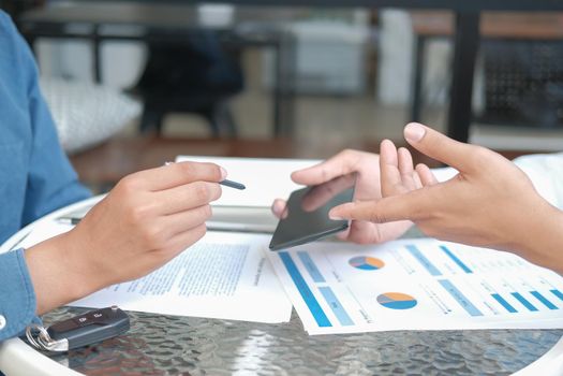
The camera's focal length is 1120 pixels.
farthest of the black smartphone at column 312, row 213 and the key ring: The black smartphone.
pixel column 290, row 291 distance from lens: 93.6 centimetres.
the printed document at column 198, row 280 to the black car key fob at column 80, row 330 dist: 14.0 centimetres.
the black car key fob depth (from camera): 84.6 centimetres.
